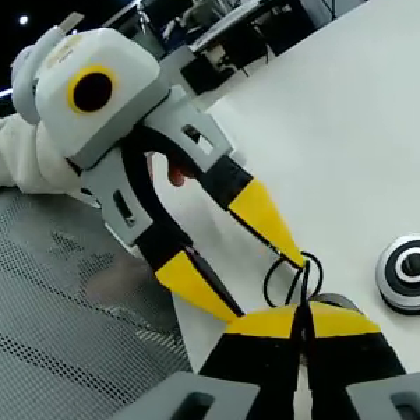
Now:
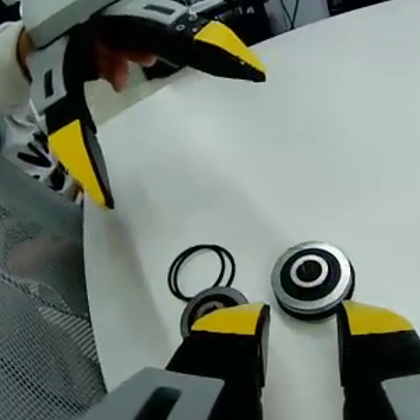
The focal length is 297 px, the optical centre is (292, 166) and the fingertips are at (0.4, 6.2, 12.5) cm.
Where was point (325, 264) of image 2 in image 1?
out of view
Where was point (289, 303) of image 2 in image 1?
[396, 300]
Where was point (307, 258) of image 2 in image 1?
[410, 252]
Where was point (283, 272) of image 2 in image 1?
[388, 270]
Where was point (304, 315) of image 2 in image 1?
[412, 311]
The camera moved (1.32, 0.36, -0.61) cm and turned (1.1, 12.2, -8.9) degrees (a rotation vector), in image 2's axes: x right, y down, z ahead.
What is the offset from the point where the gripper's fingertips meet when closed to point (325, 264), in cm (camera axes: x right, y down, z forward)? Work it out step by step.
Match in image 1: out of view, so can't triangulate
Depth ≈ 14.1 cm
Right of the camera ≈ 1.7 cm
Down from the camera ≈ 4.9 cm
From the fingertips = (right, down, depth) - fingertips = (1.7, 4.9, 14.1) - (0.4, 6.2, 12.5) = (1.3, -1.3, 1.6) cm
Between the fingers? no
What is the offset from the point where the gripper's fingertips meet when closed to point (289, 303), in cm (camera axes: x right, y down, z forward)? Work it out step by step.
Match in image 1: (396, 300)
Lens distortion: too large to triangulate
Depth ≈ 13.2 cm
Right of the camera ≈ -0.1 cm
Down from the camera ≈ 6.6 cm
From the fingertips = (right, down, depth) - fingertips = (-0.1, 6.6, 13.2) - (0.4, 6.2, 12.5) = (-0.5, 0.4, 0.7) cm
Between the fingers? maybe
